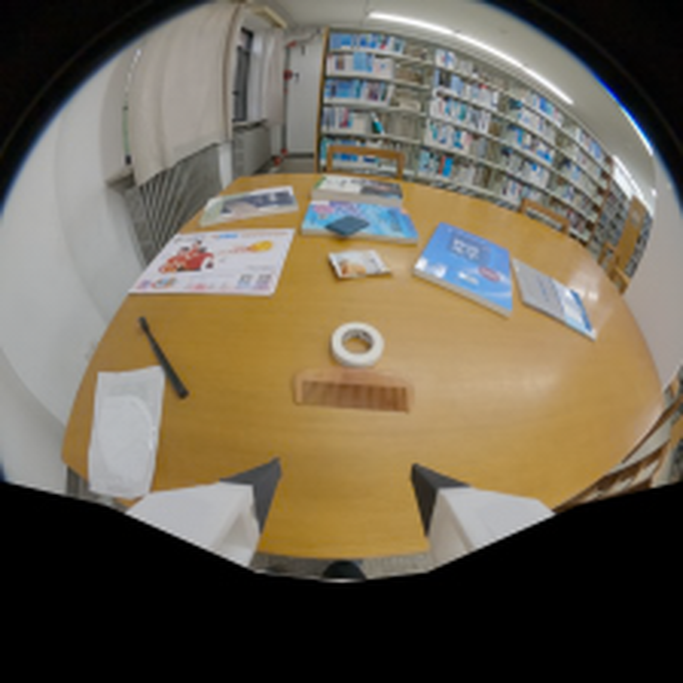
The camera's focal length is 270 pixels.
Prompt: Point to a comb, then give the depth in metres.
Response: (352, 394), 0.302 m

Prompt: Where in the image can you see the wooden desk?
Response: (504, 397)

